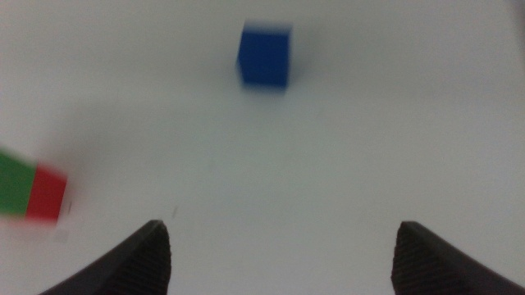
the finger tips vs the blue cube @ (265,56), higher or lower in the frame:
lower
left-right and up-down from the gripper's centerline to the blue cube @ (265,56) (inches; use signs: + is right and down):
-0.1, -1.3
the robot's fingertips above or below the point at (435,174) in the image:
below
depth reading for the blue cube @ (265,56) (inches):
14.4
